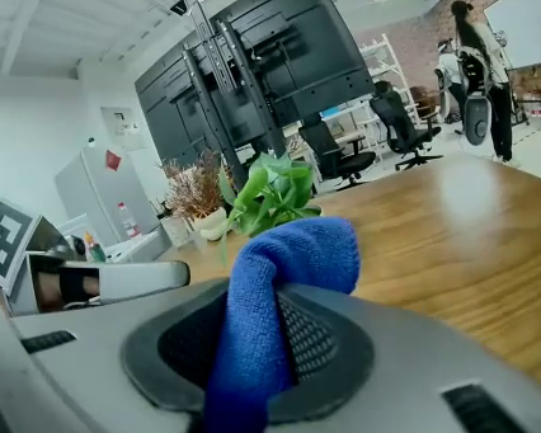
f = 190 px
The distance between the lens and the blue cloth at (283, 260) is 10.3 cm.
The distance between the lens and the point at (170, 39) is 157.1 cm.
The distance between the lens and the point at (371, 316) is 6.9 cm.
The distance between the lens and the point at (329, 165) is 195.8 cm.
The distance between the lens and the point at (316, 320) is 7.2 cm.
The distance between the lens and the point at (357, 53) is 57.5 cm.
